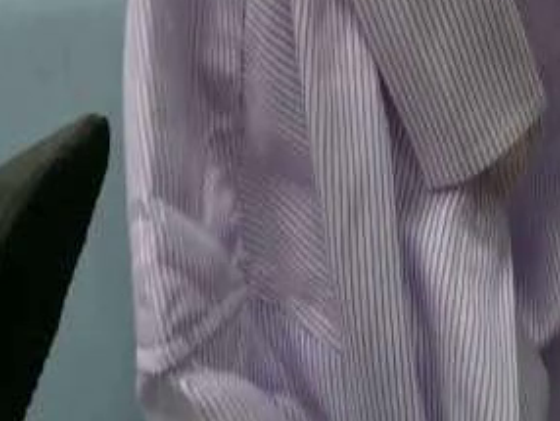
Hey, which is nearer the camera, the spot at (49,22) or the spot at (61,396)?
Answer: spot at (49,22)
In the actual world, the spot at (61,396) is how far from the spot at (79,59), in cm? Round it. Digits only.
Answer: 21
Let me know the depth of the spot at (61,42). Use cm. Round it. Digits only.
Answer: 44
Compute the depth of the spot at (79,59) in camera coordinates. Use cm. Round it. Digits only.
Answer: 45
